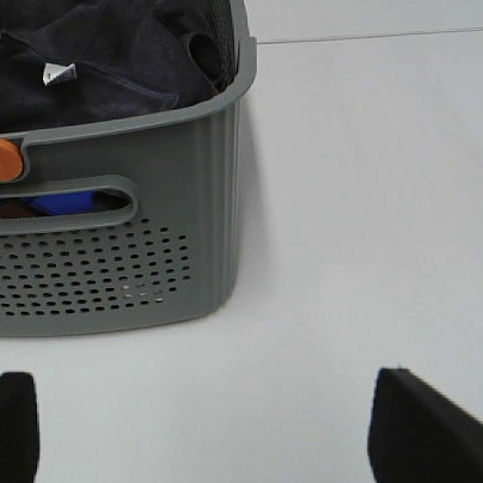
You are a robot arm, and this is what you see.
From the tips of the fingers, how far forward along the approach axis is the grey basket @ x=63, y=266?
About 24.5 centimetres
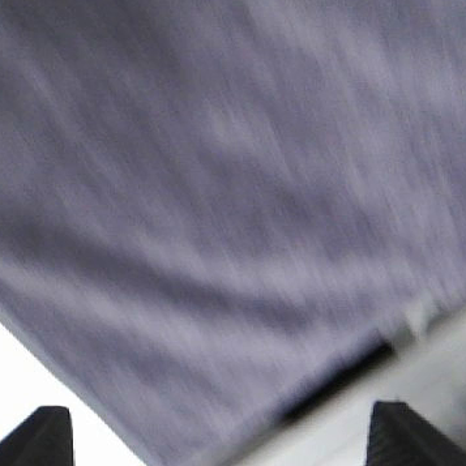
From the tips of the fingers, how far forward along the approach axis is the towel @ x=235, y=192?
About 16.7 centimetres
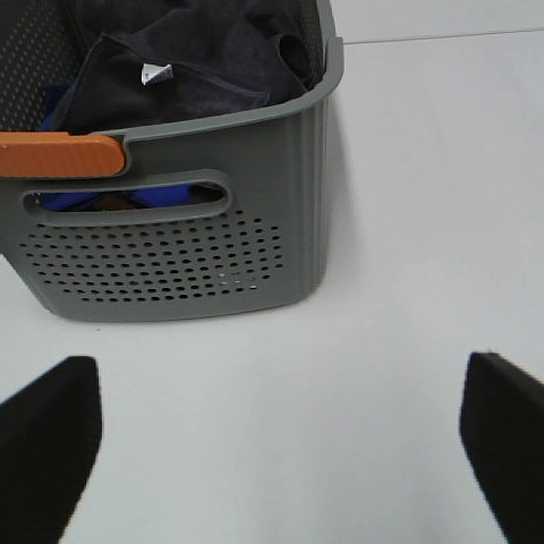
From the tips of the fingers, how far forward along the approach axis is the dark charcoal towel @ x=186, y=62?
About 41.0 centimetres
